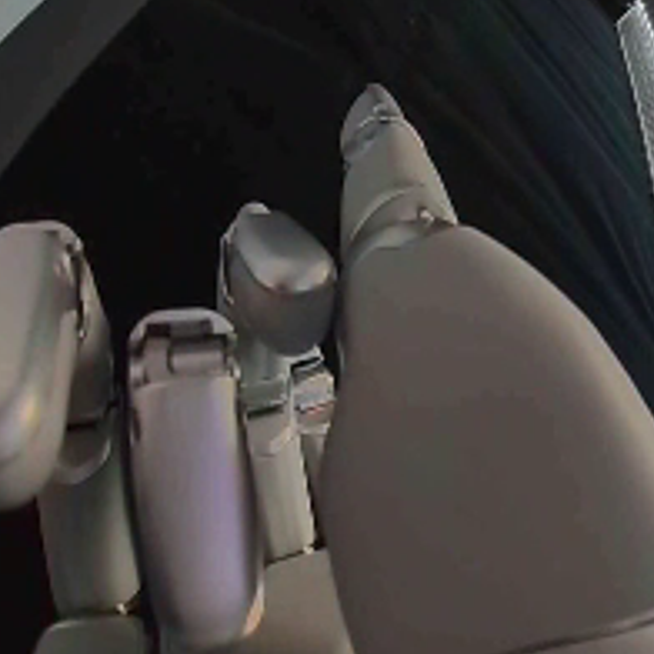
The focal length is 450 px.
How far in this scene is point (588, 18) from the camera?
6.331 ft

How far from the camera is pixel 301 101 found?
788 millimetres

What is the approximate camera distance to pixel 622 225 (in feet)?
4.52

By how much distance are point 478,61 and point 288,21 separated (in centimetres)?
63.1

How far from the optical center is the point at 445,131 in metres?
0.99

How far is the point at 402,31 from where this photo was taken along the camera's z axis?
1010 millimetres

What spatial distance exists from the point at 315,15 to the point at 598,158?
1176 millimetres

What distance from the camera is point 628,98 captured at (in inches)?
73.96

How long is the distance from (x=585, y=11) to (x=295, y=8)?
2.00 metres

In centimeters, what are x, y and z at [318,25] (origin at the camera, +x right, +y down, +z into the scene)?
(-2.8, -50.5, 86.4)

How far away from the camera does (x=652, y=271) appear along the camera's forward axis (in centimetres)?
141.7

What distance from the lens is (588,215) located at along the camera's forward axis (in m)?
1.26

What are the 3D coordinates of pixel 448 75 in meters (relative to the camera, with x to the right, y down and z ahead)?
(0.307, -0.521, 1.059)

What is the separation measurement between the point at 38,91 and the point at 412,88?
848 millimetres

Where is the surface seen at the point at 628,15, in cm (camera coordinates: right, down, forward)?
(188.1, -157.3, 214.7)

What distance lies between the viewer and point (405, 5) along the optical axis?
1051 mm

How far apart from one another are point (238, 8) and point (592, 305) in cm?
107.4

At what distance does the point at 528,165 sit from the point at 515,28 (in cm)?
54.9
